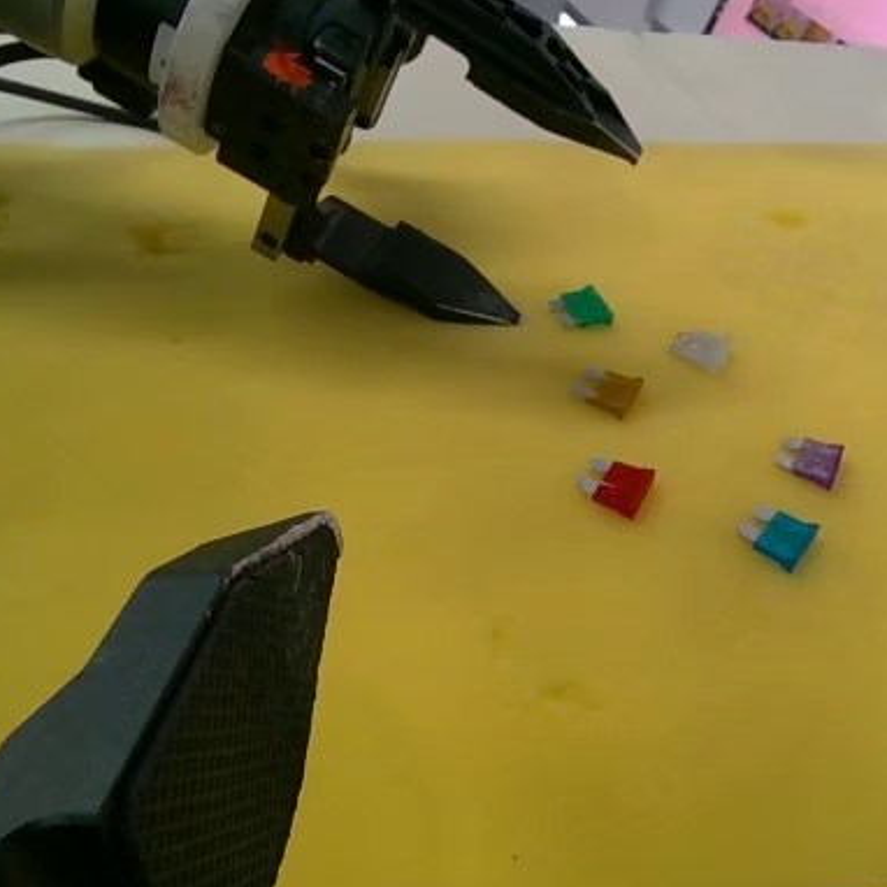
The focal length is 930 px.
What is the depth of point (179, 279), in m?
0.294
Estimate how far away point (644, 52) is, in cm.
59.5
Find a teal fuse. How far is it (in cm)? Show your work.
Location: (776, 532)
Edge pixels: (752, 514), (806, 550)
Apparent size = sqrt((806 - 752)^2 + (550 - 514)^2) = 65 px
Real size ≈ 1.8 cm
Distance from the camera = focal length * real size / apparent size = 930 * 1.8 / 65 = 25.8 cm
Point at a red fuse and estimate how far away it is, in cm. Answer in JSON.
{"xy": [621, 486], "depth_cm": 25.5}
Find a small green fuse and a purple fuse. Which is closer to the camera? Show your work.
Small green fuse: at (579, 309), depth ≈ 31.7 cm
Purple fuse: at (811, 460), depth ≈ 28.2 cm
Comparison: 28.2 < 31.7
Answer: purple fuse
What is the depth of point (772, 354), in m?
0.325
